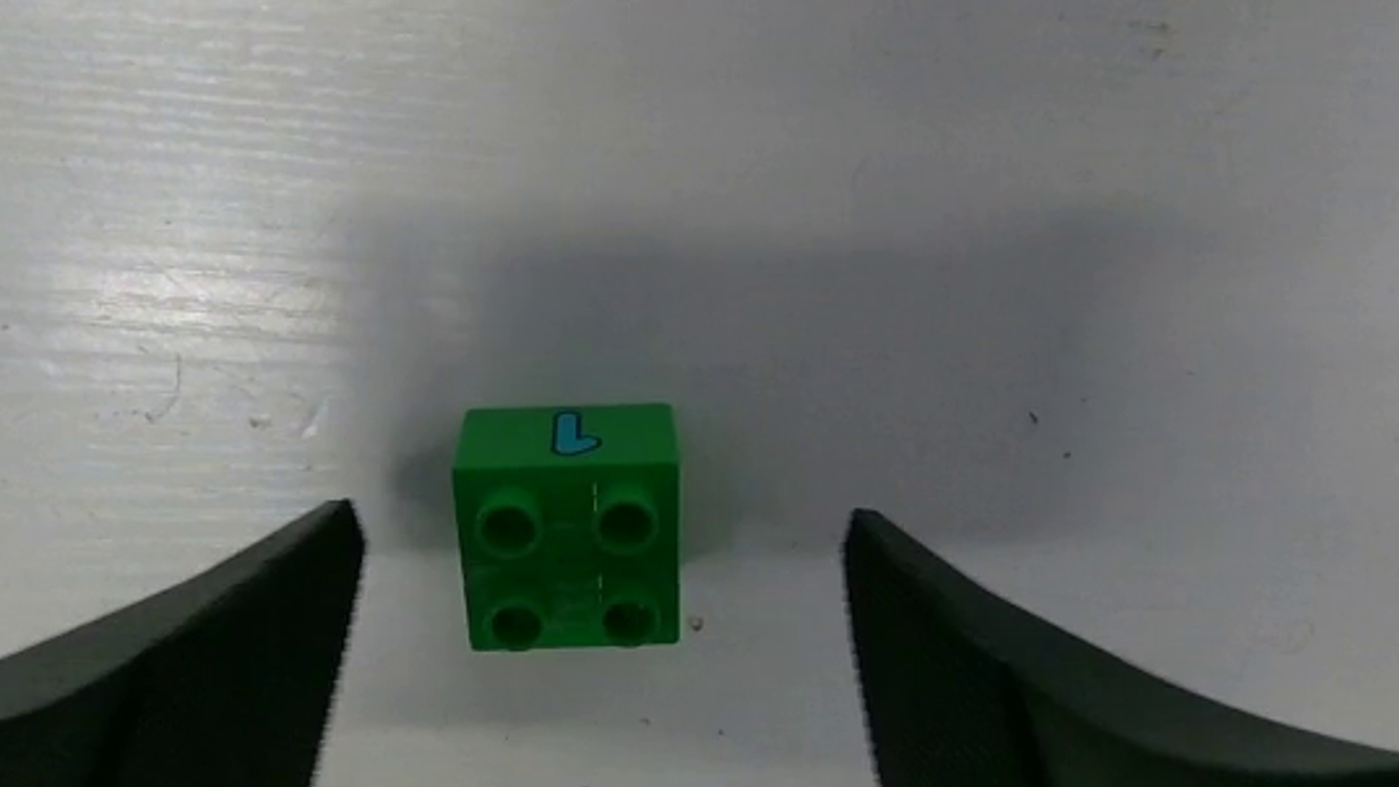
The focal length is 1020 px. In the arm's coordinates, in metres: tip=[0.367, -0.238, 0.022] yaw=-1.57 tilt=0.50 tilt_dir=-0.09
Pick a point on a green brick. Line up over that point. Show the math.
Green brick: at (566, 527)
Where the gripper would land: (599, 523)
Gap right in the picture: about -0.005 m
Gap up in the picture: about 0.003 m
Picture right, in the arm's axes = (cos(yaw), sin(yaw)) = (cos(-1.57), sin(-1.57)) = (0.001, -1.000)
Picture up, in the arm's axes = (-sin(yaw), cos(yaw)) = (1.000, 0.001)
Move = gap right * picture right + gap up * picture up = -0.005 * (0.001, -1.000) + 0.003 * (1.000, 0.001) = (0.003, 0.005) m
Goal = tip + move = (0.367, -0.238) + (0.003, 0.005) = (0.370, -0.233) m
Length of the move = sqrt(0.003^2 + 0.005^2) = 0.006 m
Lined up already (within 0.02 m)? 0.006 < 0.02, so yes
